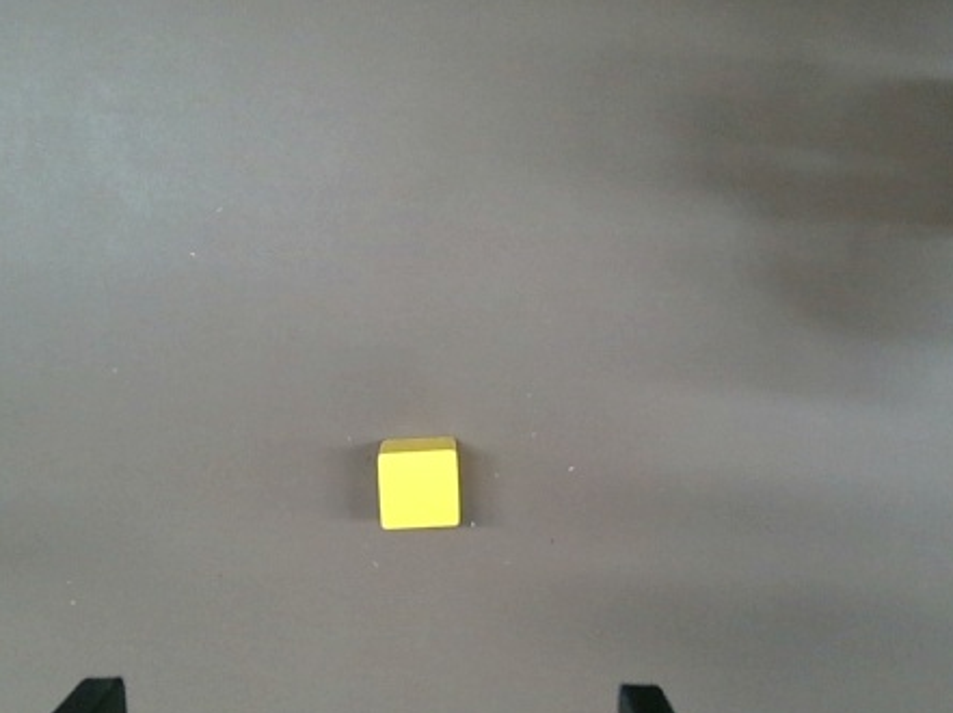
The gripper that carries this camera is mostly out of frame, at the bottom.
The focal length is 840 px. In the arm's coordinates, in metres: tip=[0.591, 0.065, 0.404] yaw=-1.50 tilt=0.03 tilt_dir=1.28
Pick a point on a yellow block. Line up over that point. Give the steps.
Yellow block: pixel (418, 467)
Going straight down, the gripper lands at: (431, 425)
Offset right in the image ≈ -0.007 m
Offset up in the image ≈ -0.020 m
Image right, in the arm's axes = (cos(yaw), sin(yaw)) = (cos(-1.50), sin(-1.50)) = (0.071, -0.997)
Image up, in the arm's axes = (-sin(yaw), cos(yaw)) = (0.997, 0.071)
Move = offset right × image right + offset up × image up = -0.007 × (0.071, -0.997) + (-0.020) × (0.997, 0.071) = (-0.020, 0.006) m
New position = tip + move = (0.591, 0.065) + (-0.020, 0.006) = (0.571, 0.071) m
Distance to move = √((-0.020)² + 0.006²) = 0.021 m
Lined up already (within 0.02 m)? 0.021 ≥ 0.02, so no
